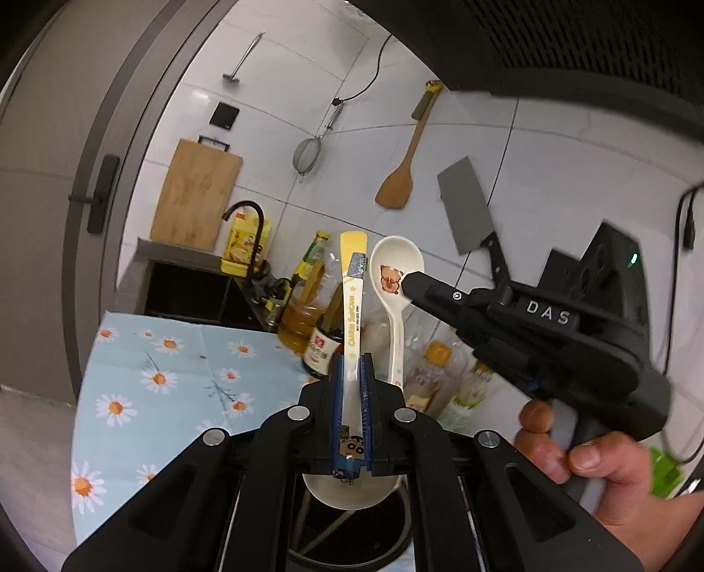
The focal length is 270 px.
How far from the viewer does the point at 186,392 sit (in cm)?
33.4

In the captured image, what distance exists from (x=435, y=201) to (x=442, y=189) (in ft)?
0.101

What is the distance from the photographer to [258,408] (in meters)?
0.379

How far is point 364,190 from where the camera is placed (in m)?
0.676

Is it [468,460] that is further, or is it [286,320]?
[286,320]

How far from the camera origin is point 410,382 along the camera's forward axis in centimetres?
36.8

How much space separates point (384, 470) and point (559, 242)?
414 millimetres

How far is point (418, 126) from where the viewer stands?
54.6 centimetres

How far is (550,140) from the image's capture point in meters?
0.326

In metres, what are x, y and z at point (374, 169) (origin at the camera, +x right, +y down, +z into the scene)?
(0.054, -0.328, 0.658)

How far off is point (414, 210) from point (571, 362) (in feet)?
1.637

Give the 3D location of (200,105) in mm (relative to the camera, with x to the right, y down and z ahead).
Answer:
(-532, -655, 662)

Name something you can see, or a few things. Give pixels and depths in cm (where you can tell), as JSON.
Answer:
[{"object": "dark utensil holder", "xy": [353, 540]}, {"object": "yellow-handled spoon", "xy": [353, 309], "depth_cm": 13.3}, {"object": "bear-print spoon", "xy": [394, 290], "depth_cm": 17.3}, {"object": "table", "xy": [144, 397], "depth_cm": 27.5}]

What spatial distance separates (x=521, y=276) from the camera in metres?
0.365

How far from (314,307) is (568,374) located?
1.737ft

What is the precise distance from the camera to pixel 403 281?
17.4cm

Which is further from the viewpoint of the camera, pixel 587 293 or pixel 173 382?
pixel 173 382

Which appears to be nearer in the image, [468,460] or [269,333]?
[468,460]
